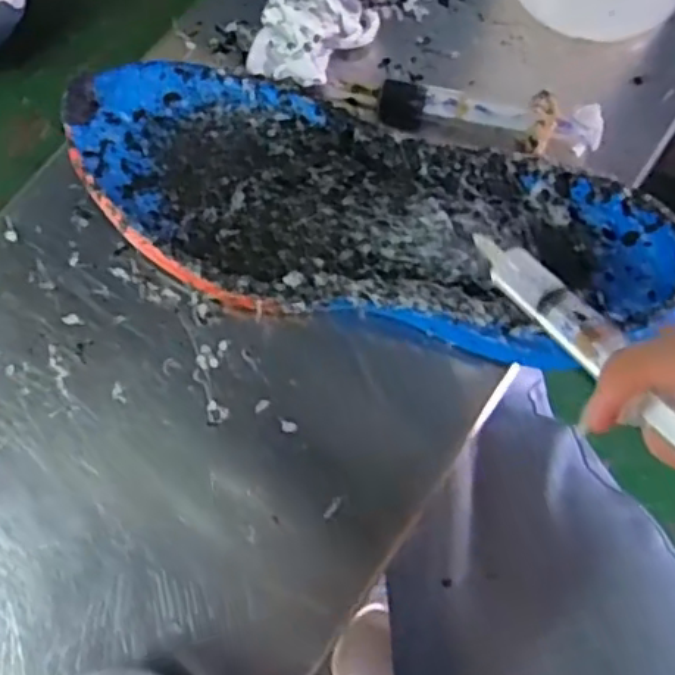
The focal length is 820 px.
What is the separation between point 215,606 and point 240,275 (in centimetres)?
13.4

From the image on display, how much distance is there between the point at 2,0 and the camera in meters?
0.409

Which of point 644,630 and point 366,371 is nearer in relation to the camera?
point 366,371

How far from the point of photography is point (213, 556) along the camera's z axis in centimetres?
35.4

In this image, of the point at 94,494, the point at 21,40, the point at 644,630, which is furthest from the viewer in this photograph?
the point at 644,630

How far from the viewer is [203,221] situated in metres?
0.361

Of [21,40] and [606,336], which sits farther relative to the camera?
[21,40]

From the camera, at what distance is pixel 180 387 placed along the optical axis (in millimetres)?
368

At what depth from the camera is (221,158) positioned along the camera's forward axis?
1.209ft

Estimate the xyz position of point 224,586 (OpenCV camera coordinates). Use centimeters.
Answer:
(-4.6, 9.9, 35.2)

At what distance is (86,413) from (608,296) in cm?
23.0

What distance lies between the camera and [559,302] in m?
0.284

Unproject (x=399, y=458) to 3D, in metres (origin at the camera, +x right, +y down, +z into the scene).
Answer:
(0.027, 0.050, 0.365)

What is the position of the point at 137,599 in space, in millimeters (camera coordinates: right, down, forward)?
(-81, 104, 350)

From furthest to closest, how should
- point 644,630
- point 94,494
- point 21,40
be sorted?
point 644,630 > point 21,40 > point 94,494

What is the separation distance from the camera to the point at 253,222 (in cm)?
36.2

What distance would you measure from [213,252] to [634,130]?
215mm

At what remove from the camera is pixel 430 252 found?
341 mm

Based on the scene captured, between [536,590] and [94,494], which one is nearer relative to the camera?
[94,494]

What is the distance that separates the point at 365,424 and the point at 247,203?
0.362 ft

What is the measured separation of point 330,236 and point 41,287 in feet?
0.445

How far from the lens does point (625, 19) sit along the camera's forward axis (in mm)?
376

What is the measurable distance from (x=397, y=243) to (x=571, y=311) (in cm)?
9.2
